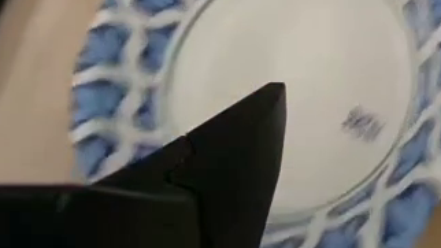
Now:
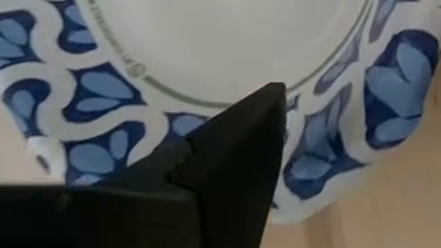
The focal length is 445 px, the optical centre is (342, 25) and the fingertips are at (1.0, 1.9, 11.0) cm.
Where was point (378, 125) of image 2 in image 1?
[391, 235]
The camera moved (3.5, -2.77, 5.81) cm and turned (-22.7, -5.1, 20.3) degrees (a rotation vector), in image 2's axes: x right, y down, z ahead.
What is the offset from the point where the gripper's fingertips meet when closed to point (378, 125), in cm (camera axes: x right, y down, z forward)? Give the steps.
Match in image 1: (391, 235)
Lens distortion: small
With the camera's turn undone = (391, 235) rotated by (22.7, 5.1, -20.3) degrees = (461, 16)
Disparity in y = 16 − 125 = -109 px
Pixels from centre = 16 − 25 = -9 px
Depth = (focal length × move down − pixels from centre × move ahead) ÷ disparity = (445 × (-2.77) − (-9) × 5.81) ÷ (-109) = (-1232.65 − (-52.29)) ÷ (-109) = -1180.36 ÷ (-109) = 10.8 cm
Right of the camera = (x − centre x) × depth ÷ focal length = (378 − 342) × 10.8 ÷ 445 = 0.9 cm
Down from the camera = (y − centre y) × depth ÷ focal length = (125 − 25) × 10.8 ÷ 445 = 2.4 cm
From the fingertips = (right, down, depth) − fingertips = (0.9, 2.4, 10.8) − (1.0, 1.9, 11.0) = (-0.1, 0.5, -0.2) cm
If I closed now, would that point be between the fingertips? yes
